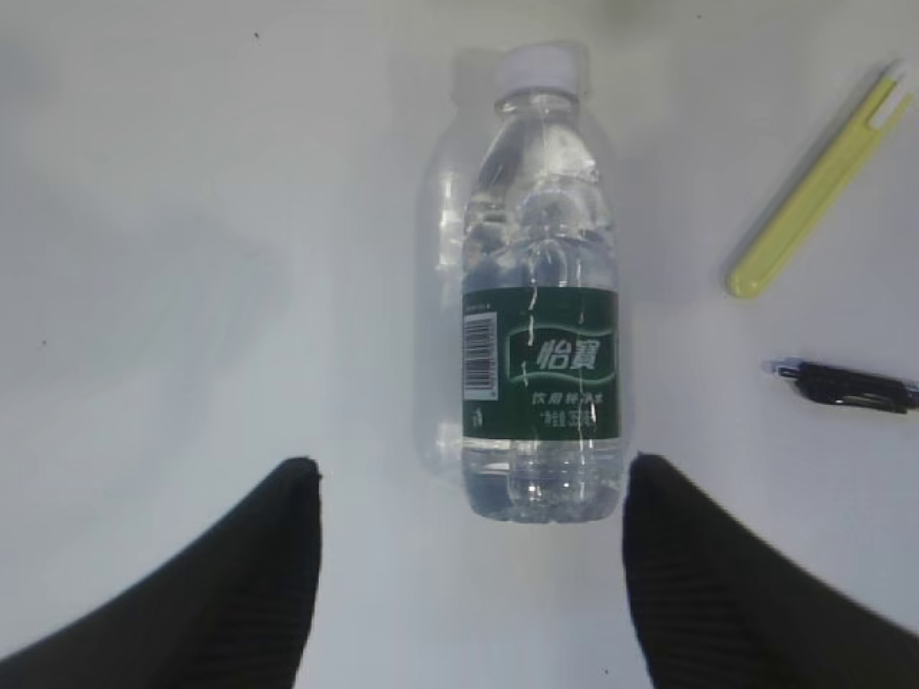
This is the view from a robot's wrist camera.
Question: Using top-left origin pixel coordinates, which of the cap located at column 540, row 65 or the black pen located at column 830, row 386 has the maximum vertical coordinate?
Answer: The black pen.

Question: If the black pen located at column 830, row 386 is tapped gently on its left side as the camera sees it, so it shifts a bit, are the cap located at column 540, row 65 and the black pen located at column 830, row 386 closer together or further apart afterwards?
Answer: Further apart.

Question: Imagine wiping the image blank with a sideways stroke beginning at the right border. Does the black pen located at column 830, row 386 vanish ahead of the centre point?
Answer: Yes.

